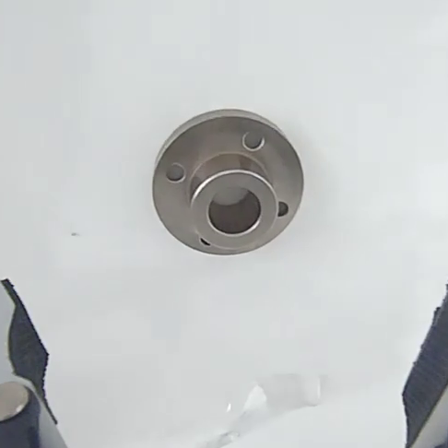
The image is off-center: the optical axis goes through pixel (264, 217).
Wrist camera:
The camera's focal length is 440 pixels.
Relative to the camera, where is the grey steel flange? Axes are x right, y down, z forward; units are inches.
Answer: [-0.3, -0.8, 5.7]
